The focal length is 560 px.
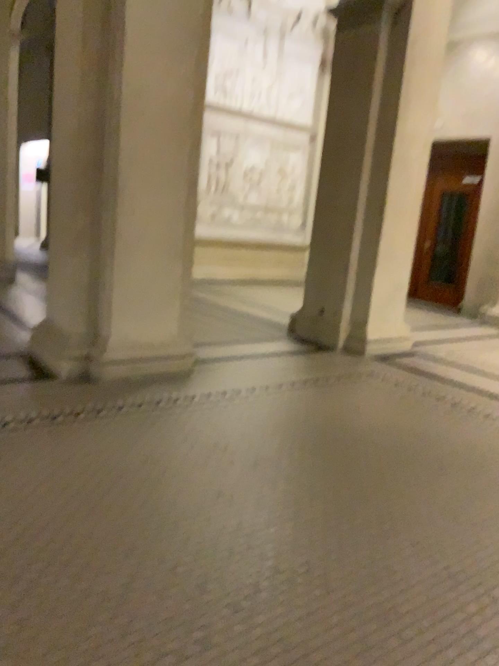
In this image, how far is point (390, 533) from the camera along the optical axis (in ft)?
7.22

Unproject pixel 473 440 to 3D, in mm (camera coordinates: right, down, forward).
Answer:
(1344, 682, 3342)

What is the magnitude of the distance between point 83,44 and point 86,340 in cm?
190

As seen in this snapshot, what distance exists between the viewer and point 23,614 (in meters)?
1.59

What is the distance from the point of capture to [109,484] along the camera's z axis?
238 centimetres

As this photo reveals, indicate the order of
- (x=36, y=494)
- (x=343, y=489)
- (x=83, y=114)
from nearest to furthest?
1. (x=36, y=494)
2. (x=343, y=489)
3. (x=83, y=114)

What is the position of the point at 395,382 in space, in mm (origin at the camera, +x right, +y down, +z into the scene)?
(1169, 453, 4457)

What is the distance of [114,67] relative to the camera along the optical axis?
3.47 meters

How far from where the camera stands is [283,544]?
2.06m

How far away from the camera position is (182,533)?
6.76ft

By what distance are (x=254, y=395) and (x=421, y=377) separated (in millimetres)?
1667

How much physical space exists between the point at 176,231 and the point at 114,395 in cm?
122

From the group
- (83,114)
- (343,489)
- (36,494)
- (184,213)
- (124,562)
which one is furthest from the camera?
(184,213)

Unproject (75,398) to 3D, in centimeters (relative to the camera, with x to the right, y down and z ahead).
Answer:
(-105, 44, 340)

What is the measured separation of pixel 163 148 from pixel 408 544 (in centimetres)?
282

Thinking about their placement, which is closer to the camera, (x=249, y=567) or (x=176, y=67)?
(x=249, y=567)

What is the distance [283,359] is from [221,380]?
912 millimetres

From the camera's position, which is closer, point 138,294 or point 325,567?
point 325,567

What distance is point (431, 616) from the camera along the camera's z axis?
174cm

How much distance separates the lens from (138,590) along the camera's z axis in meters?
1.73

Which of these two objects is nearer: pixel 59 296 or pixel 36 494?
pixel 36 494

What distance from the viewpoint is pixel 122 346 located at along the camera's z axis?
380 cm

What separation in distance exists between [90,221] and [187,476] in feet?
6.47
